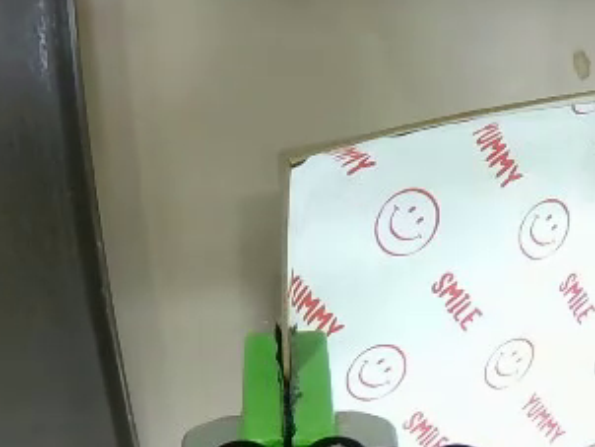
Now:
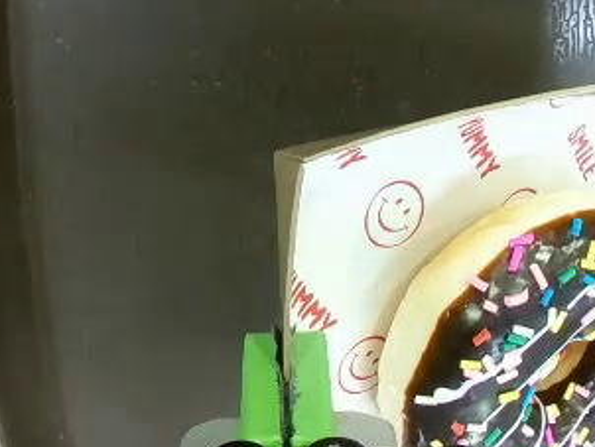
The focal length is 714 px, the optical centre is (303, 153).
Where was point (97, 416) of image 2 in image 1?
out of view
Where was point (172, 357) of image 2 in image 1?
out of view
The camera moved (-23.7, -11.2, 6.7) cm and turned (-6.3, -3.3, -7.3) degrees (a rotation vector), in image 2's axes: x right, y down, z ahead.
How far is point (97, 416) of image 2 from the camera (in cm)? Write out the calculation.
In image 1: out of view, so can't triangulate
Estimated depth: about 30.8 cm
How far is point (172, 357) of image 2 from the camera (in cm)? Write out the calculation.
In image 1: out of view, so can't triangulate
Estimated depth: about 29.4 cm
